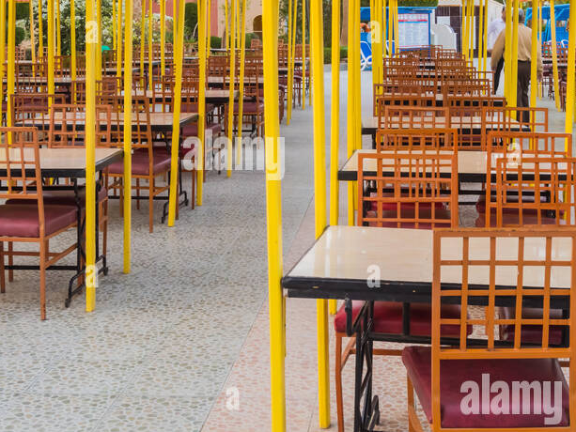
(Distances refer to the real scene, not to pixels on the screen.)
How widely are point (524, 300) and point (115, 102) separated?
7.27 meters

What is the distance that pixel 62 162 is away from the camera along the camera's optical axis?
657cm

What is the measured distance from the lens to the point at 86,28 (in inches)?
238

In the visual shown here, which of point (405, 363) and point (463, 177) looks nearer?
point (405, 363)

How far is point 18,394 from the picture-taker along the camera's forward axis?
4698mm

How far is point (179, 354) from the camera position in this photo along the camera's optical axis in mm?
5334

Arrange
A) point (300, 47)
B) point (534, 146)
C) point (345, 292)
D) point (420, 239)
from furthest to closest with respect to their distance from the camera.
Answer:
1. point (300, 47)
2. point (534, 146)
3. point (420, 239)
4. point (345, 292)

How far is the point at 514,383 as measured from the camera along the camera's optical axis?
325 cm

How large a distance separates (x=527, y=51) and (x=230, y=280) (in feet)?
28.6

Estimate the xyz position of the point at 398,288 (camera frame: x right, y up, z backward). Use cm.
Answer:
(35, -23, -335)

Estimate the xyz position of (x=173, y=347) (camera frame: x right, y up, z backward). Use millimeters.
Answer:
(-607, -692, -5464)

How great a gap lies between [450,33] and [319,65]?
97.6ft

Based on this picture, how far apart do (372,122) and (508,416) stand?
423 inches

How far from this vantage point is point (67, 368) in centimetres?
510

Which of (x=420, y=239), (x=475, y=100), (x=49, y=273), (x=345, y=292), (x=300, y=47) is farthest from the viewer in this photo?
(x=300, y=47)

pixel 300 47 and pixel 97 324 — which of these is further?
pixel 300 47

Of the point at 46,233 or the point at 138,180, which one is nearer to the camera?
the point at 46,233

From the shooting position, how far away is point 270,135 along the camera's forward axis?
3626 mm

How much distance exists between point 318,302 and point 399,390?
2.35ft

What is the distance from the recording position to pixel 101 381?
16.1 feet

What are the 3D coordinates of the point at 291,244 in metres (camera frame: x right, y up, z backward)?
(0.03, -0.22, -8.10)

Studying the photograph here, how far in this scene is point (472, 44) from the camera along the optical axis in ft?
84.6

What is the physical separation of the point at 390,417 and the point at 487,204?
108cm
